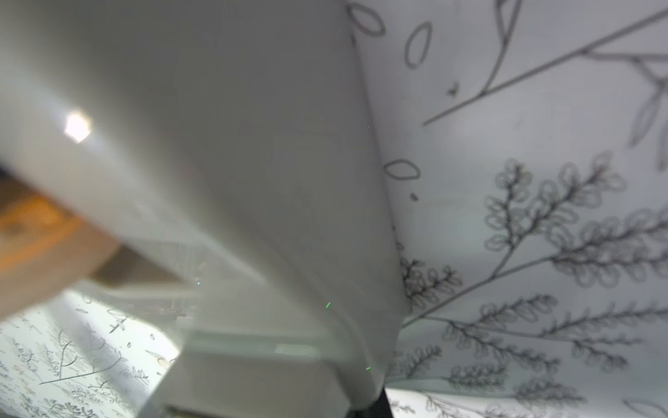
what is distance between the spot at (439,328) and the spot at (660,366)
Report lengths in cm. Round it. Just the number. 4
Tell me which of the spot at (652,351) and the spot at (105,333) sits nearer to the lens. spot at (652,351)
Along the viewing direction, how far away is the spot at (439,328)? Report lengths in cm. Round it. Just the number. 8
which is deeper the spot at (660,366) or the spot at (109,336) spot at (109,336)
